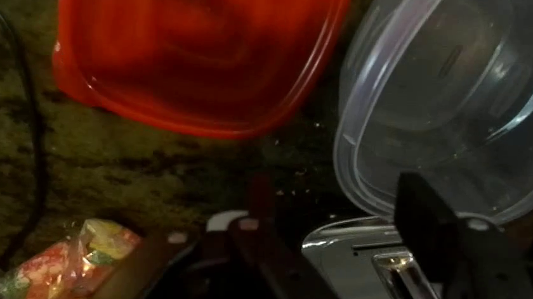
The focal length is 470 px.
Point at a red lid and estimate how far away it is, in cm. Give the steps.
Position in the image: (205, 31)
Opposite edges: (58, 31), (339, 31)
Size in the image = 339 - 58 = 281 px
Physical size ~ 15.9 cm
Distance = focal length * physical size / size in the image = 470 * 15.9 / 281 = 26.6 cm
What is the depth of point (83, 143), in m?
0.306
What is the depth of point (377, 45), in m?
0.203
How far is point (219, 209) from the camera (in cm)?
35.9
